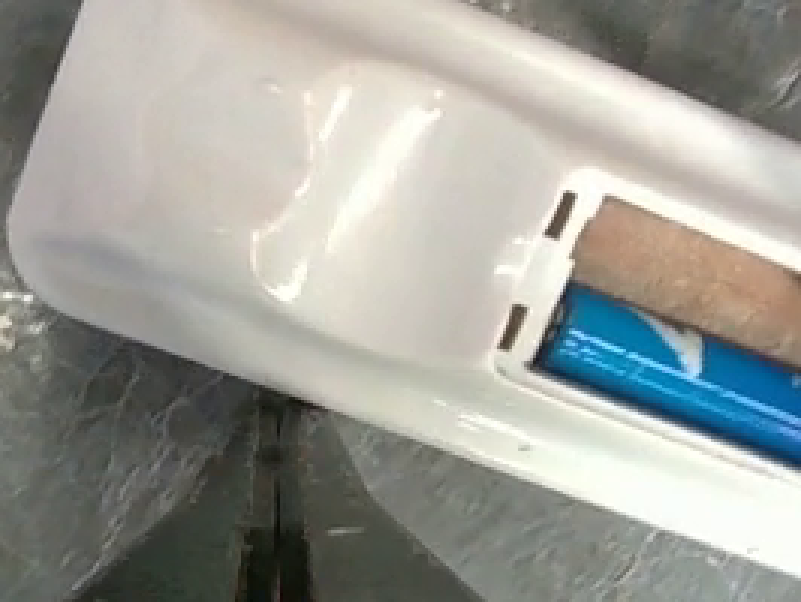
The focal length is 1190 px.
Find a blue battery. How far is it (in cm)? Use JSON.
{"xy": [615, 350], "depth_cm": 13.3}
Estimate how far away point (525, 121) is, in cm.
12.9
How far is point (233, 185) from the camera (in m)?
0.13
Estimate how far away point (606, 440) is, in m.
0.14
